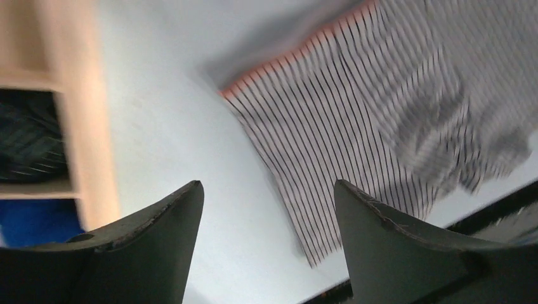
Q1. Where does the blue cloth at (38, 221) sit laterally compared with the fingertips (m)? Count right as positive.
A1. -0.164

Q2. Where does the striped cloth at (393, 107) sit laterally compared with the fingertips (m)? Use signs: + is right.
A2. 0.122

Q3. By how much should the gripper move forward to bring its tips level with the blue cloth at (38, 221) (m)?
A3. 0.005

Q4. Depth of the striped cloth at (393, 107) from the viewer (m)?
A4. 0.266

